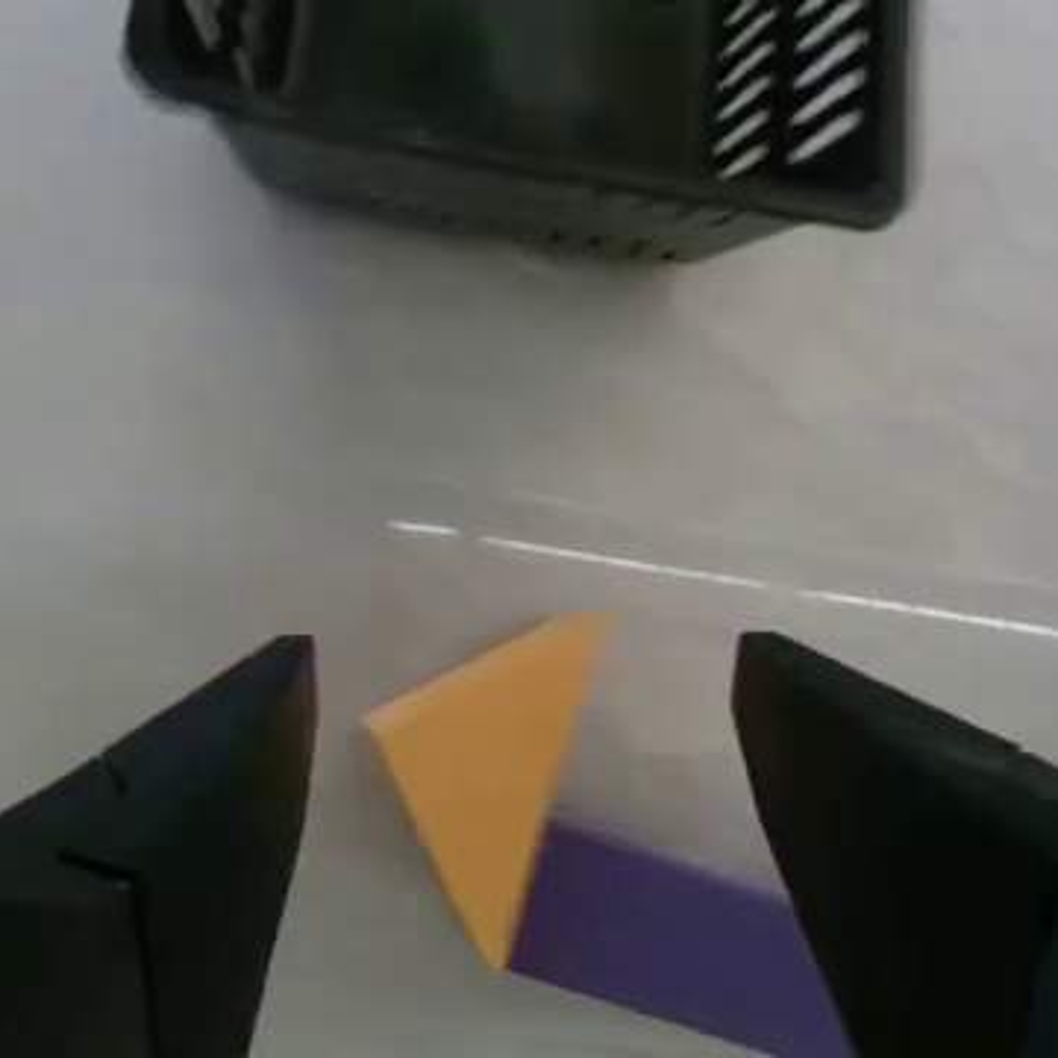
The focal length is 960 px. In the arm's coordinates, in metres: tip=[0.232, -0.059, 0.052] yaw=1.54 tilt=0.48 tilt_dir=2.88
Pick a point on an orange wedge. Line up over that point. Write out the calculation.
Orange wedge: at (492, 771)
Where the gripper would land: (497, 672)
Gap right in the picture ≈ -0.001 m
Gap up in the picture ≈ -0.015 m
Picture right, in the arm's axes = (cos(yaw), sin(yaw)) = (cos(1.54), sin(1.54)) = (0.031, 1.000)
Picture up, in the arm's axes = (-sin(yaw), cos(yaw)) = (-1.000, 0.031)
Move = gap right × picture right + gap up × picture up = -0.001 × (0.031, 1.000) + (-0.015) × (-1.000, 0.031) = (0.015, -0.001) m
New position = tip + move = (0.232, -0.059) + (0.015, -0.001) = (0.247, -0.060) m
Distance to move = √(0.015² + (-0.001)²) = 0.015 m
Already lined up (within 0.02 m)? 0.015 < 0.02, so yes
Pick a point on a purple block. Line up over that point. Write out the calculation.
Purple block: at (677, 938)
Where the gripper would land: (497, 672)
Gap right in the picture ≈ 0.037 m
Gap up in the picture ≈ -0.049 m
Picture right, in the arm's axes = (cos(yaw), sin(yaw)) = (cos(1.54), sin(1.54)) = (0.031, 1.000)
Picture up, in the arm's axes = (-sin(yaw), cos(yaw)) = (-1.000, 0.031)
Move = gap right × picture right + gap up × picture up = 0.037 × (0.031, 1.000) + (-0.049) × (-1.000, 0.031) = (0.050, 0.035) m
New position = tip + move = (0.232, -0.059) + (0.050, 0.035) = (0.282, -0.024) m
Distance to move = √(0.050² + 0.035²) = 0.061 m
Already lined up (within 0.02 m)? 0.061 ≥ 0.02, so no
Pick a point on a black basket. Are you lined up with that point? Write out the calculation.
Black basket: at (524, 116)
Where the gripper would land: (497, 672)
Gap right in the picture ≈ 0.011 m
Gap up in the picture ≈ 0.105 m
Picture right, in the arm's axes = (cos(yaw), sin(yaw)) = (cos(1.54), sin(1.54)) = (0.031, 1.000)
Picture up, in the arm's axes = (-sin(yaw), cos(yaw)) = (-1.000, 0.031)
Move = gap right × picture right + gap up × picture up = 0.011 × (0.031, 1.000) + 0.105 × (-1.000, 0.031) = (-0.105, 0.014) m
New position = tip + move = (0.232, -0.059) + (-0.105, 0.014) = (0.127, -0.045) m
Distance to move = √((-0.105)² + 0.014²) = 0.106 m
Lined up (within 0.02 m)? 0.106 ≥ 0.02, so no
